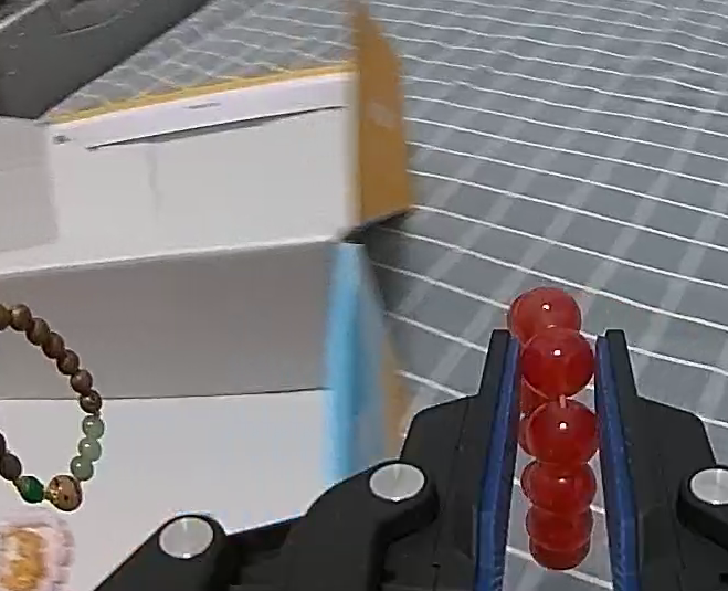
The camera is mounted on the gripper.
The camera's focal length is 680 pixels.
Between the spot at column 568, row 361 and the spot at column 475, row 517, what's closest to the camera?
The spot at column 475, row 517
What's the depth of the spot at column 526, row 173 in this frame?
0.530 meters
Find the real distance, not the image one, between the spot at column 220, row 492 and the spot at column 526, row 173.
0.338 meters
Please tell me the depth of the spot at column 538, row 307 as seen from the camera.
0.126 meters
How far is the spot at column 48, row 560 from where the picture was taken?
0.367 meters
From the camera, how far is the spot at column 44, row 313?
0.375 meters
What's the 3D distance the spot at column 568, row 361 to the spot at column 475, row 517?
0.046 meters
